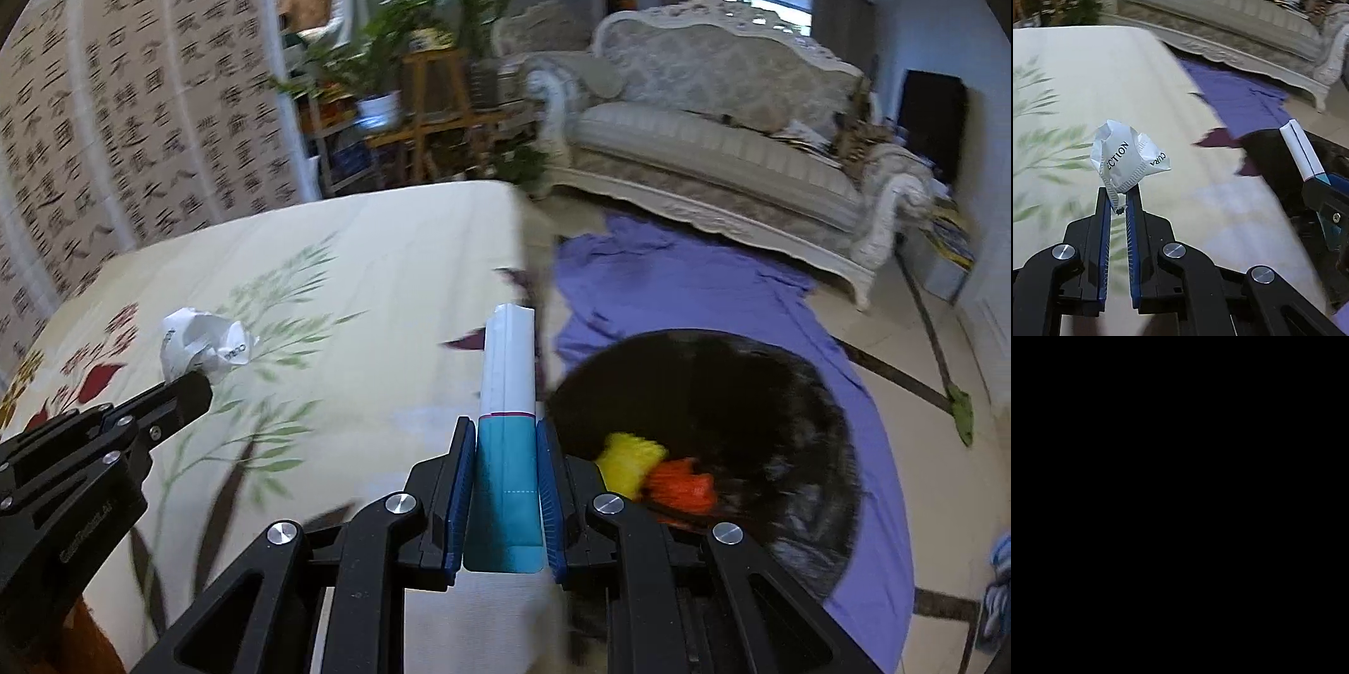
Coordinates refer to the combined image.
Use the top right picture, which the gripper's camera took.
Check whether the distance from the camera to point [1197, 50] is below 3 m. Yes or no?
Yes
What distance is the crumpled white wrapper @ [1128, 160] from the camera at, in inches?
Approx. 4.9 in
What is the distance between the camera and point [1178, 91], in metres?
Approx. 0.300 m
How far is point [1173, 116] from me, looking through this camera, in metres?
Approx. 0.269 m
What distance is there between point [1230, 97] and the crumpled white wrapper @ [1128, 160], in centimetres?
Approx. 145.3 cm
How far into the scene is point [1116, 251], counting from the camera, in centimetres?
Approx. 16.9 cm
